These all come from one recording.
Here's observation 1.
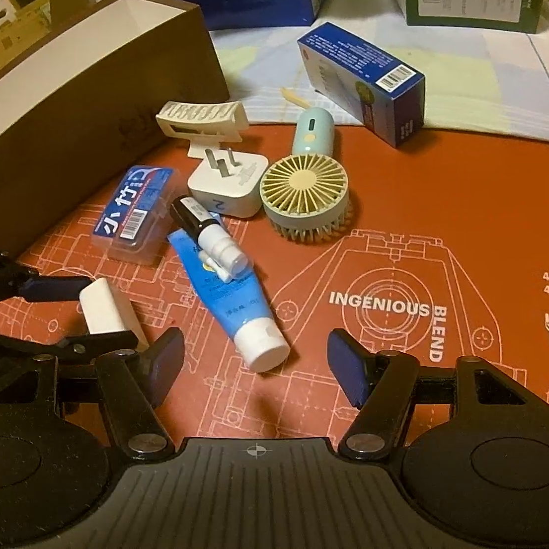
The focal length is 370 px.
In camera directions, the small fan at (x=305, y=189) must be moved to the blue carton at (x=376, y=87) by 0.057 m to the right, 0.080 m up and 0.001 m forward.
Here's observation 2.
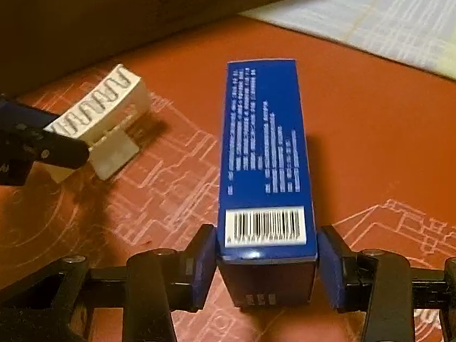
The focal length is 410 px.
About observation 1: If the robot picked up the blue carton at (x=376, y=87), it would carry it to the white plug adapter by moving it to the left in the frame.
